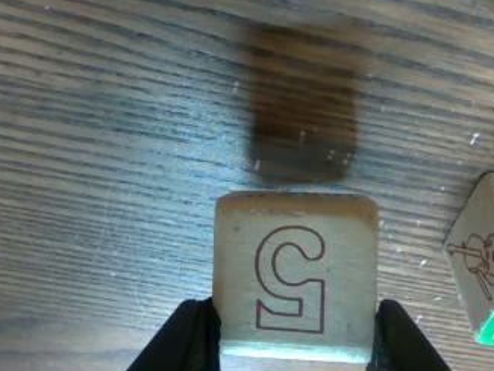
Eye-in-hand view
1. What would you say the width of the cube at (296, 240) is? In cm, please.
Approx. 3.0 centimetres
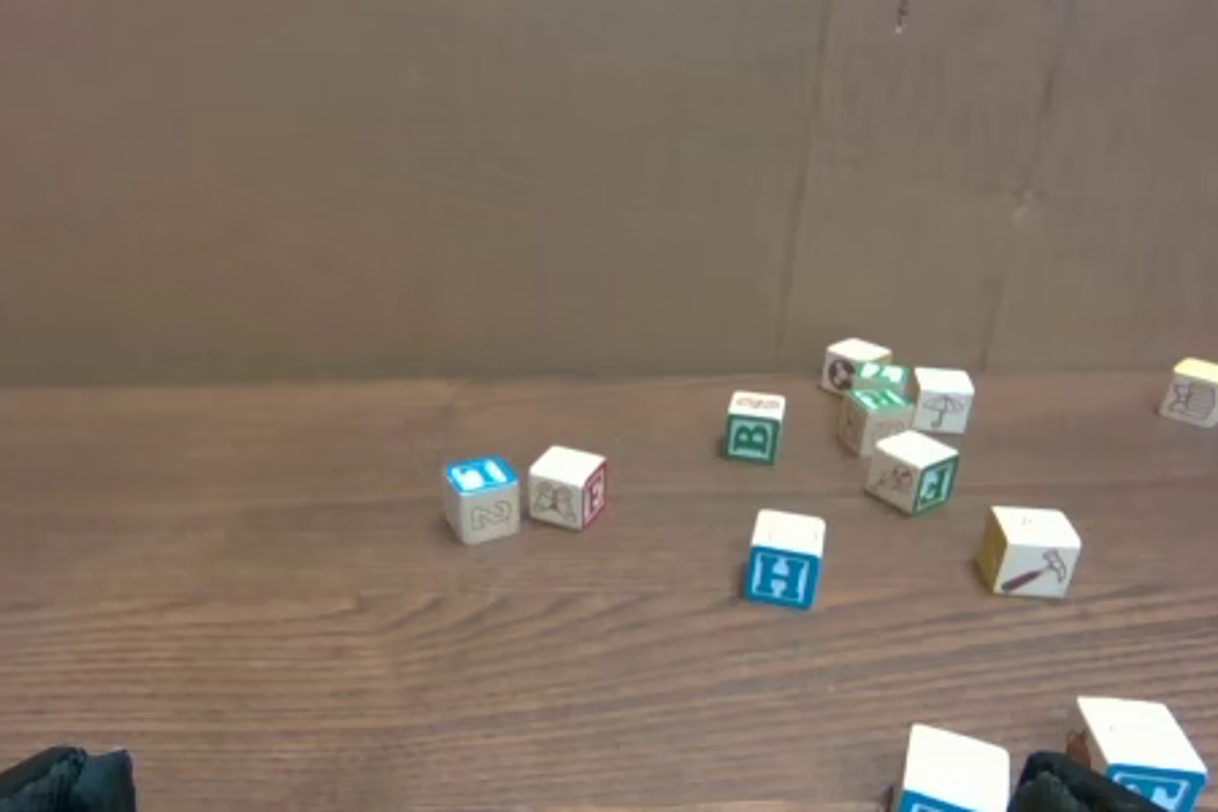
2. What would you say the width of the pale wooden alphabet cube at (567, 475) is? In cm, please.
Approx. 3.9 centimetres
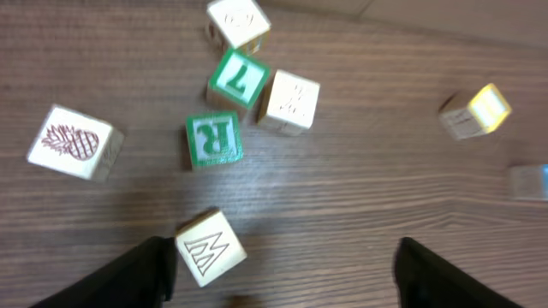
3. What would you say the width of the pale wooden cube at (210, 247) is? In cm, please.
Approx. 3.0 centimetres
